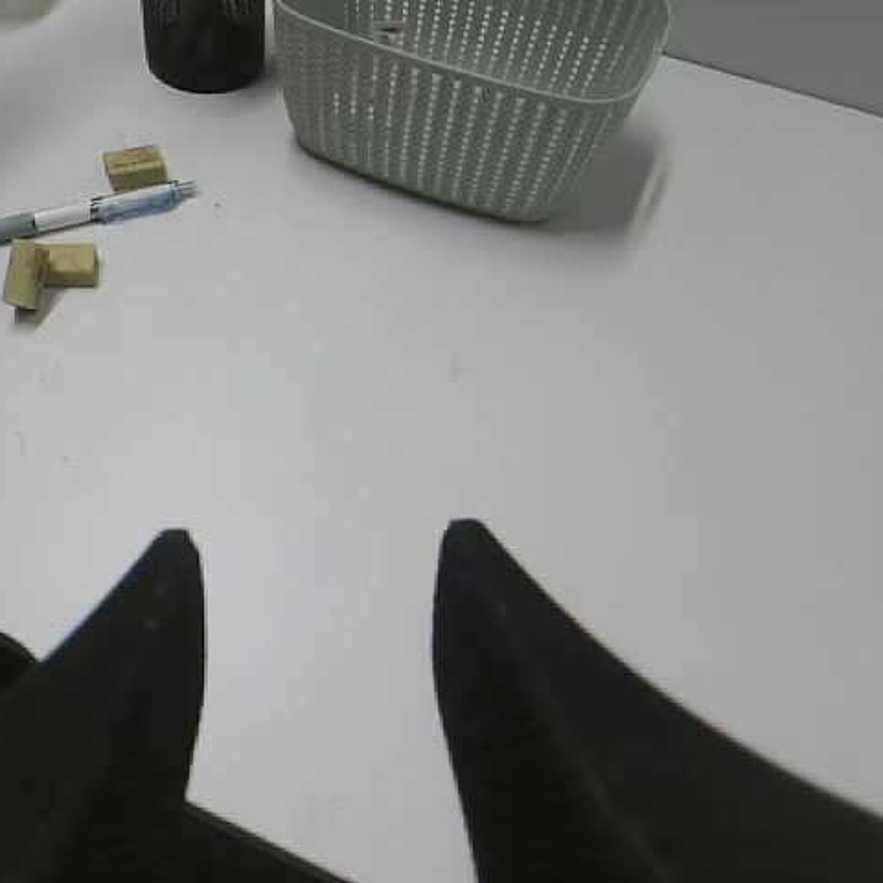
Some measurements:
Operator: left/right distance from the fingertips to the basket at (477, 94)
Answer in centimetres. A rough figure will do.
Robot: 8 centimetres to the right
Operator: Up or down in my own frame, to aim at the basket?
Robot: up
